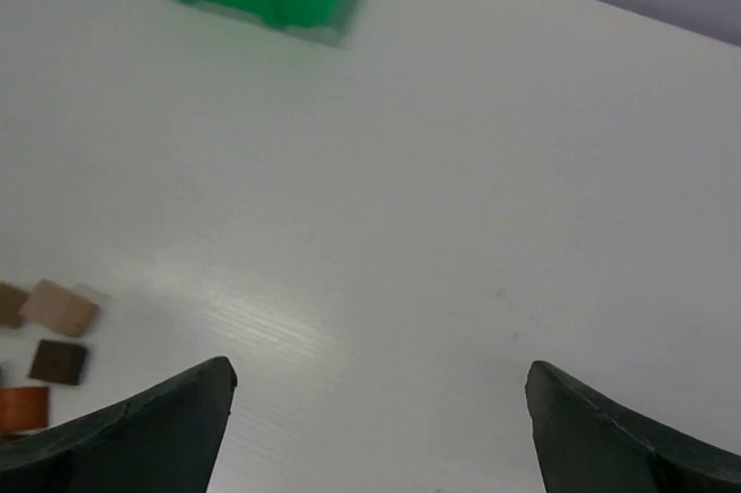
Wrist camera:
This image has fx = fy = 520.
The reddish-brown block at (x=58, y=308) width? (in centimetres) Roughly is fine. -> 3
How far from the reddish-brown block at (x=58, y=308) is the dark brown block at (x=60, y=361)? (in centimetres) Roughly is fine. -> 4
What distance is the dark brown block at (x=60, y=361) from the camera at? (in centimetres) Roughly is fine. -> 37
